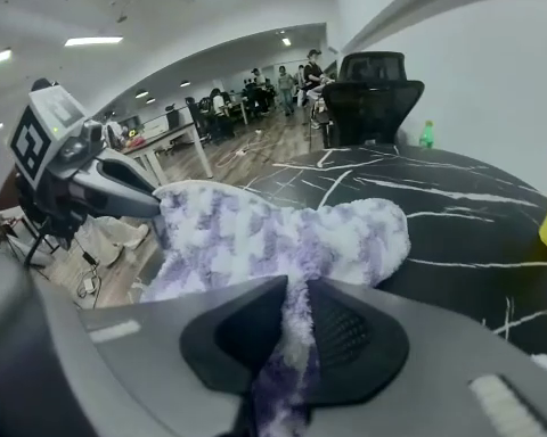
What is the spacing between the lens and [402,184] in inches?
9.75

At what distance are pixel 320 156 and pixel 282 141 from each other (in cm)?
282.6

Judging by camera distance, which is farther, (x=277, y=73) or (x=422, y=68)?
(x=277, y=73)

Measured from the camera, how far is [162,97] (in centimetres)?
387.1

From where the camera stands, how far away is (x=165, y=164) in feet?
11.475

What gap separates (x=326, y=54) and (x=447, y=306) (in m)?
4.767

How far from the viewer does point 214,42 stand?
8.408 feet

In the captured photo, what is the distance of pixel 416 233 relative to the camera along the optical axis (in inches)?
6.88

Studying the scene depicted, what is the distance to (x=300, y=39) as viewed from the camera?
115.33 inches

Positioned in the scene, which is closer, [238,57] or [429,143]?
[429,143]

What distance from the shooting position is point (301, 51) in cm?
321.9

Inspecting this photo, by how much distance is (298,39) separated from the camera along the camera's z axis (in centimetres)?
294.1

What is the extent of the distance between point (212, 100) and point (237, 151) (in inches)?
74.77

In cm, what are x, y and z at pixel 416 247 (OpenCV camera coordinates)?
(16.7, 4.1, 16.3)

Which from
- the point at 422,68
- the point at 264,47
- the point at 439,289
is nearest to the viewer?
the point at 439,289

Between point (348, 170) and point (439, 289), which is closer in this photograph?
point (439, 289)

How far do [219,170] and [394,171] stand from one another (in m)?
2.526

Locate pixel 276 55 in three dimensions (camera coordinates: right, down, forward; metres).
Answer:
(-0.101, -4.293, 3.371)

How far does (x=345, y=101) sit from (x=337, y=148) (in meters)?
0.494

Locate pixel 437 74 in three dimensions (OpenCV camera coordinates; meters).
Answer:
(0.949, -0.839, 0.508)

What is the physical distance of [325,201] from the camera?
266 mm

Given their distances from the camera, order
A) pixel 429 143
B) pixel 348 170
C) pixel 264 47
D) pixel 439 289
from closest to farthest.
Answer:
pixel 439 289, pixel 348 170, pixel 429 143, pixel 264 47

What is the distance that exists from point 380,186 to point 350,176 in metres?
0.062
